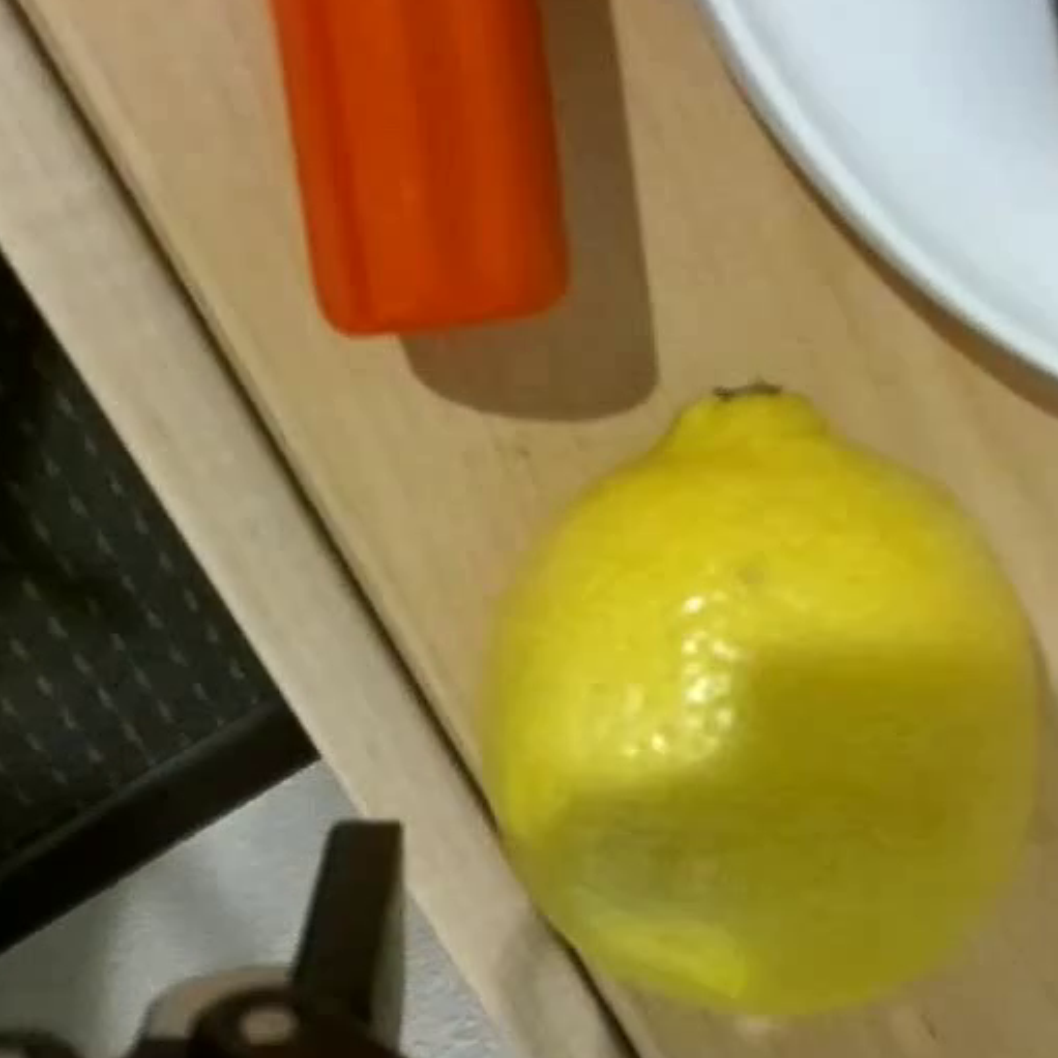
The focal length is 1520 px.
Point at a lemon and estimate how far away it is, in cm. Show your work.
Location: (756, 738)
Edge pixels: (605, 968), (924, 481)
Size in the image = sqrt((924 - 605)^2 + (968 - 481)^2) = 582 px
Actual size ≈ 6.8 cm
Depth = focal length * actual size / size in the image = 1520 * 6.8 / 582 = 17.8 cm
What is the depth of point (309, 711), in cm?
24.3
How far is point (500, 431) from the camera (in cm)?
20.2
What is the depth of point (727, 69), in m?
0.196
